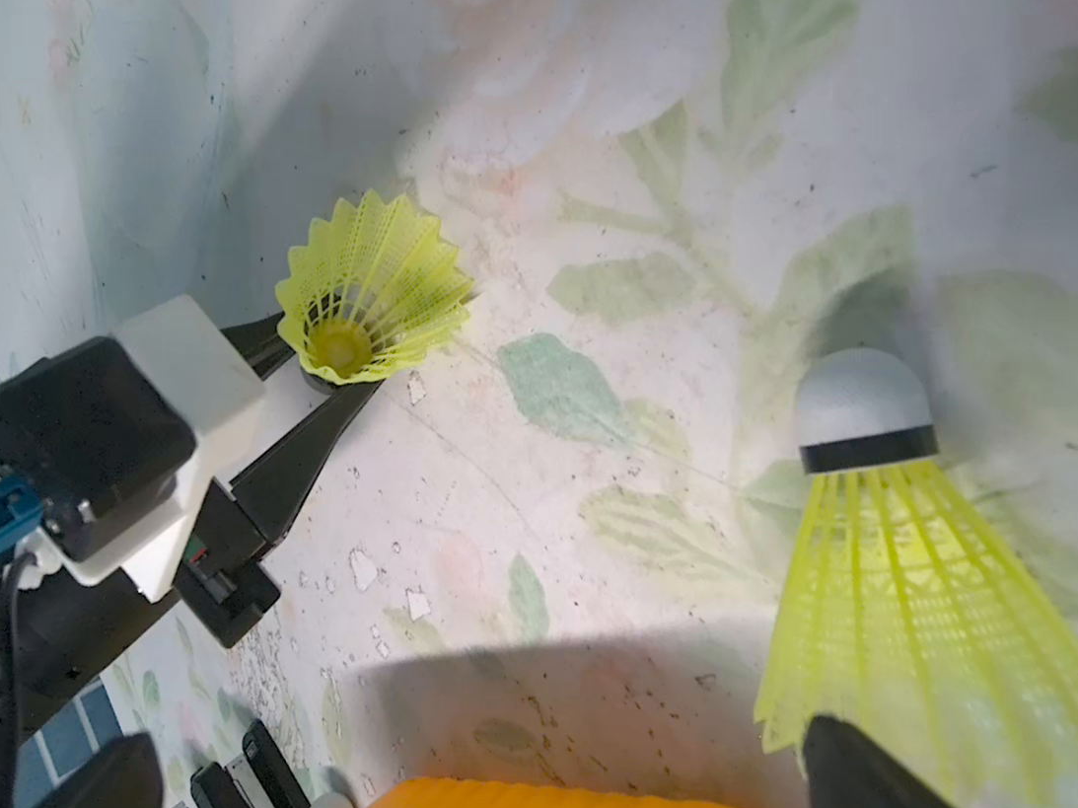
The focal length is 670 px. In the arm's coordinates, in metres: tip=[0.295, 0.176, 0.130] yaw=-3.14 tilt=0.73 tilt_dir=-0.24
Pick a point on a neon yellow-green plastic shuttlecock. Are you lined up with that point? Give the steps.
Neon yellow-green plastic shuttlecock: at (377, 287)
Spot straight below the gripper: (757, 469)
Gap right in the image ~ -0.114 m
Gap up in the image ~ 0.036 m
Image right, in the arm's axes = (cos(yaw), sin(yaw)) = (cos(-3.14), sin(-3.14)) = (-1.000, -0.002)
Image up, in the arm's axes = (-sin(yaw), cos(yaw)) = (0.002, -1.000)
Move = gap right * image right + gap up * image up = -0.114 * (-1.000, -0.002) + 0.036 * (0.002, -1.000) = (0.114, -0.036) m
New position = tip + move = (0.295, 0.176) + (0.114, -0.036) = (0.409, 0.140) m
Length of the move = sqrt(0.114**2 + (-0.036)**2) = 0.120 m
Lined up (within 0.02 m)? 0.120 >= 0.02, so no
